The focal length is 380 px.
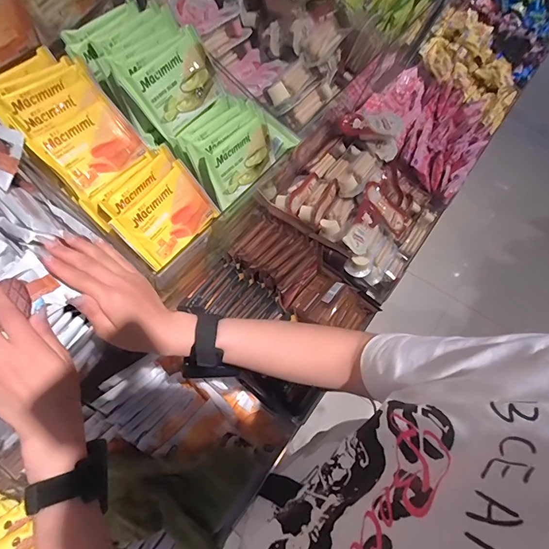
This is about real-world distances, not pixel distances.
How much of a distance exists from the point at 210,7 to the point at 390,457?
2.325 ft

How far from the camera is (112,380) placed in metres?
0.581

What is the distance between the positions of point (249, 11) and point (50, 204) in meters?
0.467

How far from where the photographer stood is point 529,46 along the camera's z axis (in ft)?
3.937

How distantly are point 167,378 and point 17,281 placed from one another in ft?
0.915

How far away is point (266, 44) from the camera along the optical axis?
2.162 feet

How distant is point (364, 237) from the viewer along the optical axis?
73.9 centimetres

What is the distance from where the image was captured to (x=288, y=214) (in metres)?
0.719

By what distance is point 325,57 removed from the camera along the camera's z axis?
623mm

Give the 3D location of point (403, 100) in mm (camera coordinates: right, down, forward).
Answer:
(324, -436, 974)

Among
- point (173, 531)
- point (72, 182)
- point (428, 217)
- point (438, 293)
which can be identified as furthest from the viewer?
point (438, 293)

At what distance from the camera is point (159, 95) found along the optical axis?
19.78 inches

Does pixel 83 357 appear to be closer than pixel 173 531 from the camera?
No

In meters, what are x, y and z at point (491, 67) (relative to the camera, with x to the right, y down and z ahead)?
(0.584, -0.556, 1.045)

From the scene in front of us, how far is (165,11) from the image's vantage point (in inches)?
20.94

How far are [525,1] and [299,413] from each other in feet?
4.744

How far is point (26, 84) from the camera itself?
458 mm

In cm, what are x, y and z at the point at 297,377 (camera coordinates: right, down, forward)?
(2.5, 11.0, 40.8)

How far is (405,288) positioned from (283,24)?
127.5cm

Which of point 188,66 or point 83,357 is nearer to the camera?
point 188,66

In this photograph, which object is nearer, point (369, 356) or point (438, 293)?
point (369, 356)

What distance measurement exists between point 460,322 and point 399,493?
5.171 feet

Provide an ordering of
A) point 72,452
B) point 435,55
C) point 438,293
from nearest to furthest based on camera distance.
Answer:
1. point 72,452
2. point 435,55
3. point 438,293
